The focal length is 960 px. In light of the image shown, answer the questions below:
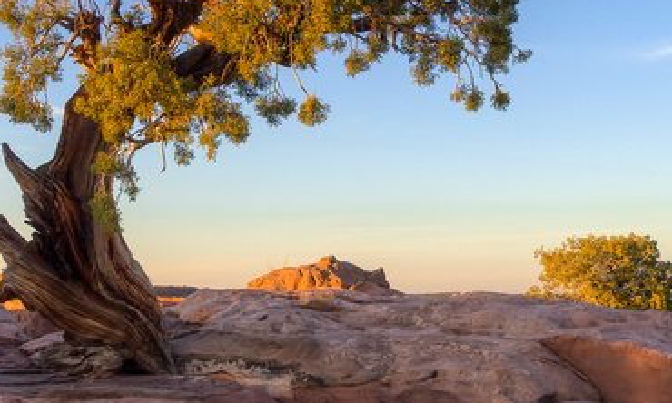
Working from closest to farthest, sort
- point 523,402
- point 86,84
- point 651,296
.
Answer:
point 523,402 < point 86,84 < point 651,296

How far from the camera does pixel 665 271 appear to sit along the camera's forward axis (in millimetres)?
40502

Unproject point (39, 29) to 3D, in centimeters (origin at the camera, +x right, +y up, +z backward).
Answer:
(-437, 252, -1458)

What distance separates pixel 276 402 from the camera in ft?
40.7

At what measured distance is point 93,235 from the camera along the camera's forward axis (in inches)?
543

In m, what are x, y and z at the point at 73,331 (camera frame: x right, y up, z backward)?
(-3.77, -1.88, -13.95)

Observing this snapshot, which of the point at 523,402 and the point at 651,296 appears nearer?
the point at 523,402

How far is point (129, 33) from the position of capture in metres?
13.7

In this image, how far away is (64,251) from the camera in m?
14.0

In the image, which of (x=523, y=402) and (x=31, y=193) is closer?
(x=523, y=402)

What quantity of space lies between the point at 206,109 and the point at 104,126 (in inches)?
53.5

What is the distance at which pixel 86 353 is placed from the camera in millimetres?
13822

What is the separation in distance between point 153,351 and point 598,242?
30.9 m

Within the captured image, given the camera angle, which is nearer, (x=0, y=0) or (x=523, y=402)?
(x=523, y=402)

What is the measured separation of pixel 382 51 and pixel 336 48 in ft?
3.50

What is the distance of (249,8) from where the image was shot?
13.2 metres

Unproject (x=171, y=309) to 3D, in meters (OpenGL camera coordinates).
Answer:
(-3.12, -2.06, -18.36)

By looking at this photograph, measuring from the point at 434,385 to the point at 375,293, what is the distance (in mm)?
5402

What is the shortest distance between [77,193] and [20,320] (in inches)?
350

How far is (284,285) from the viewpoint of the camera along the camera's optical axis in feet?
111

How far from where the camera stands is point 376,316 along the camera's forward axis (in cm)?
1486

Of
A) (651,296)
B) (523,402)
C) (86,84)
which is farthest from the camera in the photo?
(651,296)

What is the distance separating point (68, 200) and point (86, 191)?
343mm
